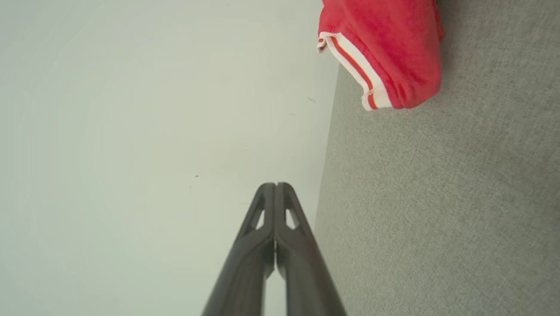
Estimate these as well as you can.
Operator: Am I right that the garment @ (382, 23) is closer to the camera than pixel (127, 12), or not? Write 1 for yes and 0 for no.
Robot: 1
Operator: Please tell me the depth of pixel (44, 173) as seen from the camera.
Robot: approx. 60.3 cm
Operator: Where along the depth axis is pixel (499, 164), counting from the camera?
Robot: approx. 13.6 cm
Operator: Q: distance between pixel (5, 124) and the garment @ (382, 23)?
Robot: approx. 70.1 cm
Operator: Okay, how far behind pixel (416, 139) does pixel (18, 28) sit?
Robot: approx. 27.7 cm
Operator: Which is more close to camera, pixel (348, 26) or pixel (5, 124)?
Robot: pixel (348, 26)
